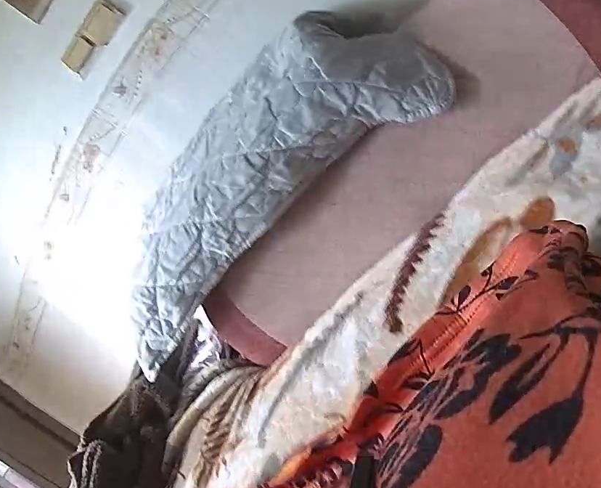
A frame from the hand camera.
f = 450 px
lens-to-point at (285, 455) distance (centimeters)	43.3
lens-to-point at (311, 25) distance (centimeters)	61.4
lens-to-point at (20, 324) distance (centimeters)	119.5
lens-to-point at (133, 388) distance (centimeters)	80.4
